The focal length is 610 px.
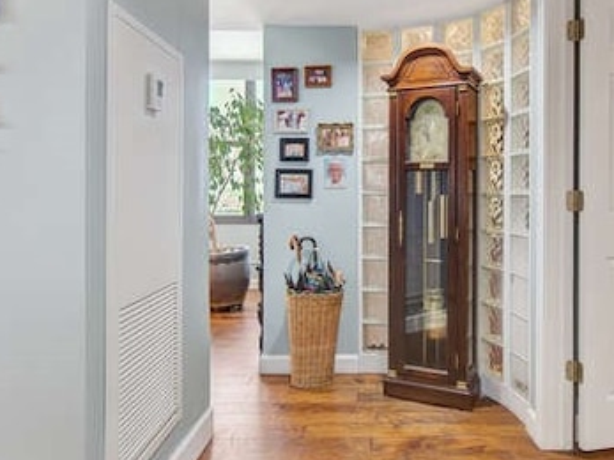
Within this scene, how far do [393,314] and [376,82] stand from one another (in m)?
1.49

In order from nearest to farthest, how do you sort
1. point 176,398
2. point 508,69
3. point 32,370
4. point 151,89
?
point 32,370 < point 151,89 < point 176,398 < point 508,69

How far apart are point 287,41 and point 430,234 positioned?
5.20 ft

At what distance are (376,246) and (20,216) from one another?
2583mm

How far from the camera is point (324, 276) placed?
149 inches

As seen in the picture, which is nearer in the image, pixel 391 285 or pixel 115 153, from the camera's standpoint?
pixel 115 153

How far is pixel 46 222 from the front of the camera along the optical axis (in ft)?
5.62

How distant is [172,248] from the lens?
2.44 meters

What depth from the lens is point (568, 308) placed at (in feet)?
8.89

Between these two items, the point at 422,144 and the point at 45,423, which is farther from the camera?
the point at 422,144

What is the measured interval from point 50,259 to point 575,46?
7.61ft

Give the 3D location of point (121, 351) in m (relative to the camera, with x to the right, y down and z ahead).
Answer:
(-0.57, 0.37, 1.97)

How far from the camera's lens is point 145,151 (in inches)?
84.3

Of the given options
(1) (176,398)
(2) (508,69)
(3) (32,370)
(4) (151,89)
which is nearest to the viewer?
(3) (32,370)

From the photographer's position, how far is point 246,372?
4111 mm

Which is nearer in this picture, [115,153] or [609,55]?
[115,153]

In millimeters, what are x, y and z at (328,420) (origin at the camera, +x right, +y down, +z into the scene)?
(119, 986, 3236)

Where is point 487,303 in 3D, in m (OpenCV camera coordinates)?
(1.06, 0.43, 3.50)

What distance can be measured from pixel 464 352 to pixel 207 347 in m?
1.40

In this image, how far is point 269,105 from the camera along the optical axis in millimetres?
3966

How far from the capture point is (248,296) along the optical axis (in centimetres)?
680

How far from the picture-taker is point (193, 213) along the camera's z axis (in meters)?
2.76

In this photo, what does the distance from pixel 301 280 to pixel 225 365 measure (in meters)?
0.95
